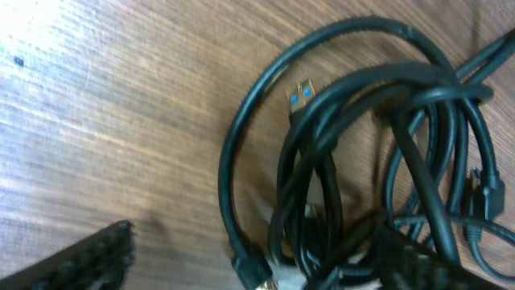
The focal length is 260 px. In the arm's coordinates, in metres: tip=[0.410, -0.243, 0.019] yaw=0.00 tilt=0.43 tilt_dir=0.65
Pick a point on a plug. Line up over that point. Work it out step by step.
Plug: at (251, 266)
Spot straight below the gripper: (236, 209)
Error right in the picture ≈ 0.006 m
Error up in the picture ≈ -0.029 m
Picture right, in the arm's axes = (cos(yaw), sin(yaw)) = (cos(0.00), sin(0.00)) = (1.000, 0.000)
Picture up, in the arm's axes = (-sin(yaw), cos(yaw)) = (0.000, 1.000)
Move = error right · picture right + error up · picture up = 0.006 · (1.000, 0.000) + (-0.029) · (0.000, 1.000) = (0.006, -0.029) m
Goal = tip + move = (0.410, -0.243) + (0.006, -0.029) = (0.416, -0.272) m
Distance to move = √(0.006² + (-0.029)²) = 0.030 m
Already lined up (within 0.02 m)? 0.030 ≥ 0.02, so no
